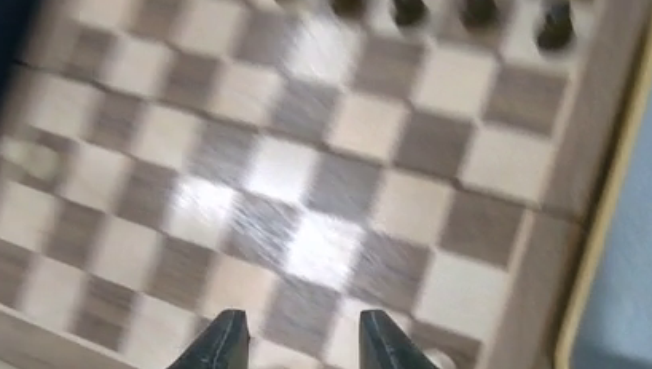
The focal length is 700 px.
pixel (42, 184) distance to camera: 13.6 in
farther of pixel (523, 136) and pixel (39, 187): Pixel (39, 187)
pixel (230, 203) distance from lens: 12.5 in
